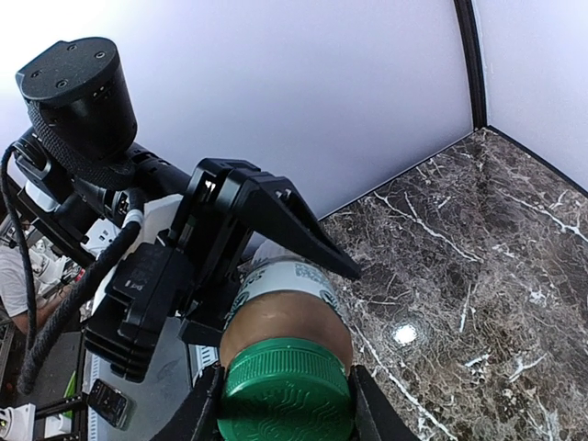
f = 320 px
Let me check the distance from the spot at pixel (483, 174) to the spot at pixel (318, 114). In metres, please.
0.373 metres.

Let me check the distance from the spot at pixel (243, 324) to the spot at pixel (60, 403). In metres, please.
0.896 metres.

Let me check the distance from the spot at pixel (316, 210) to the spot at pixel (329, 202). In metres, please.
0.037 metres.

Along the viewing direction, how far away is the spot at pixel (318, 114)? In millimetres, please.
590 millimetres.

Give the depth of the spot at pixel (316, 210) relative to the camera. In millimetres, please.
739 millimetres.

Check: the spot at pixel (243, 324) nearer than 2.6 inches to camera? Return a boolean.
False

